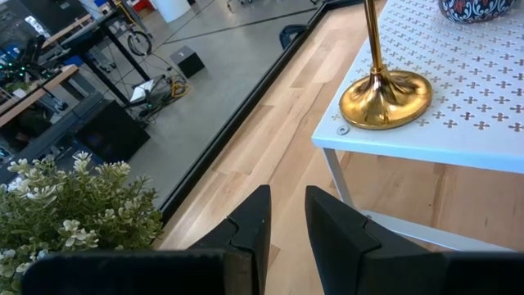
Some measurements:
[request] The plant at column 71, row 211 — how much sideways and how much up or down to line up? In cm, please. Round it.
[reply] Left by 19 centimetres and down by 8 centimetres
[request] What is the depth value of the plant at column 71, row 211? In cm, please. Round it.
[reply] Approx. 25 centimetres
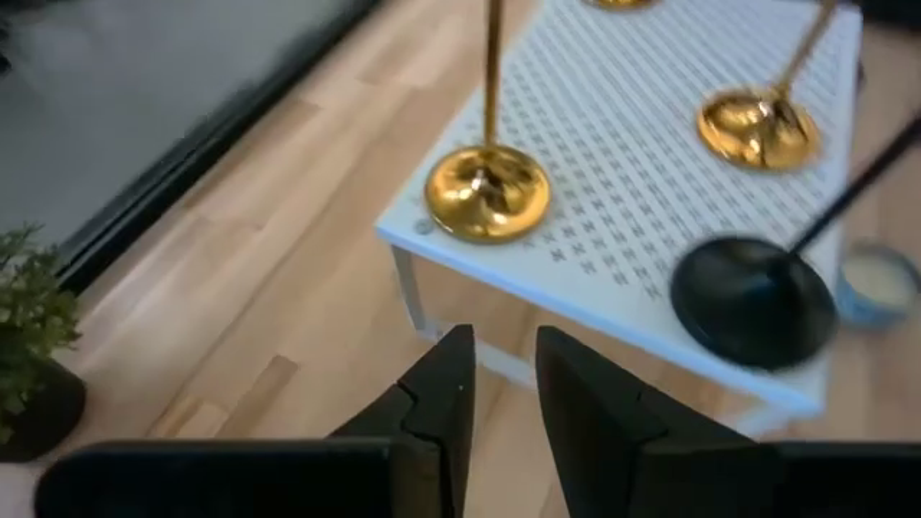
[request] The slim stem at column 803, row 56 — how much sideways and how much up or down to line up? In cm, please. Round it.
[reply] Right by 16 centimetres and up by 7 centimetres
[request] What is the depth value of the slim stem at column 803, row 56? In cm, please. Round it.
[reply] Approx. 23 centimetres
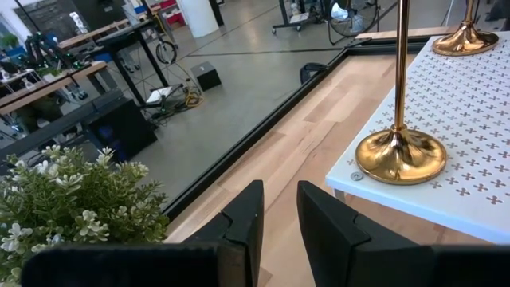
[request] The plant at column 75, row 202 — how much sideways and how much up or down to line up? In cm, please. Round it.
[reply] Left by 18 centimetres and down by 8 centimetres
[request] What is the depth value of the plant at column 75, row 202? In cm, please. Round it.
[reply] Approx. 24 centimetres
